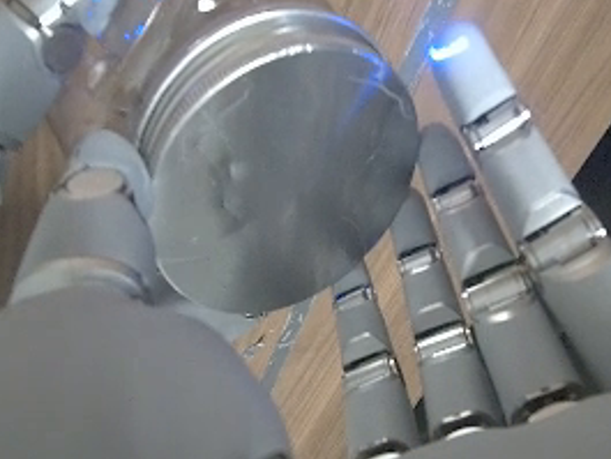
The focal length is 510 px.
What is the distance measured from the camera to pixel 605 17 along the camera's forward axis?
34.3 centimetres

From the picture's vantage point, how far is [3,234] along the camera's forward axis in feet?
0.80

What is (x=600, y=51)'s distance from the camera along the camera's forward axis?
357 millimetres

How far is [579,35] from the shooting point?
34.0 centimetres

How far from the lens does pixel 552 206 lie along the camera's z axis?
10.5cm
